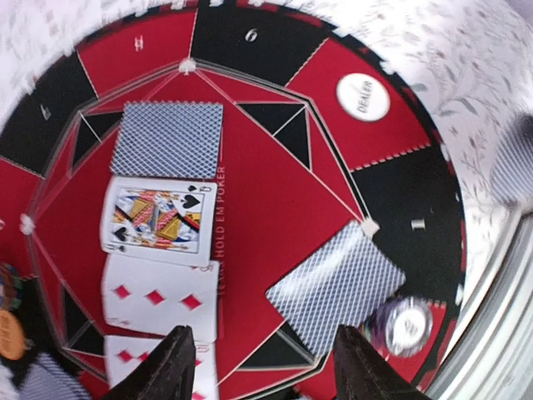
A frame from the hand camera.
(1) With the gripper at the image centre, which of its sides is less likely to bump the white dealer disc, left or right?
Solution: Left
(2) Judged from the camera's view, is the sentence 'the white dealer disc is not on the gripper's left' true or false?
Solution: True
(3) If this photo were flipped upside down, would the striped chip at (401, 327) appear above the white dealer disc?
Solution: Yes
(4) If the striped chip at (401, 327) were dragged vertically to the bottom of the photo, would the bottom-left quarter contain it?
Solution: No
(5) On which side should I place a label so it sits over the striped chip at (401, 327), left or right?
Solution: Right
